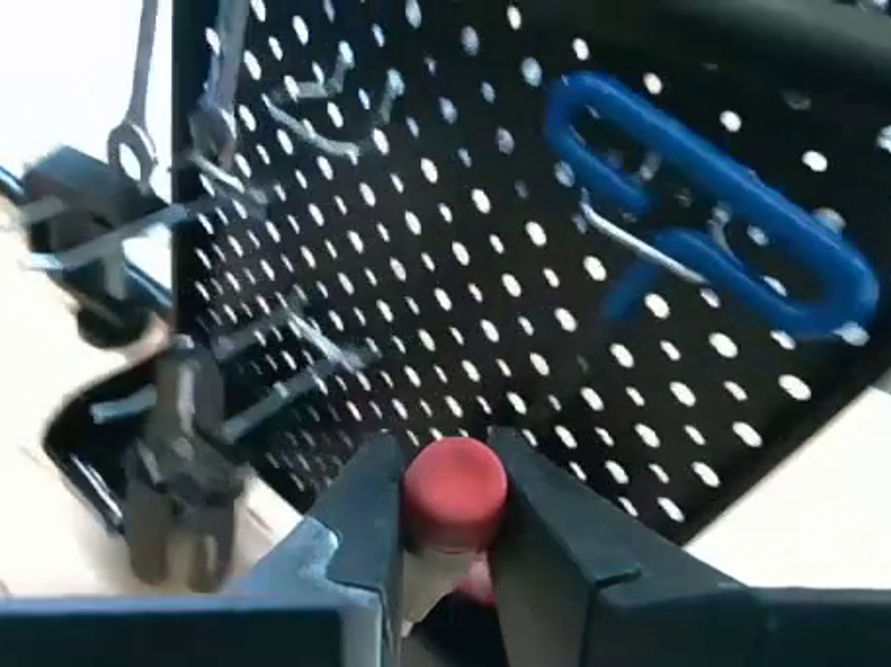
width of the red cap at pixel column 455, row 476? approx. 0.014 metres
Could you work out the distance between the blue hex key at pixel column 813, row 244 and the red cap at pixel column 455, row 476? approx. 0.124 metres
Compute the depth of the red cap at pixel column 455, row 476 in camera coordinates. approx. 0.084 metres
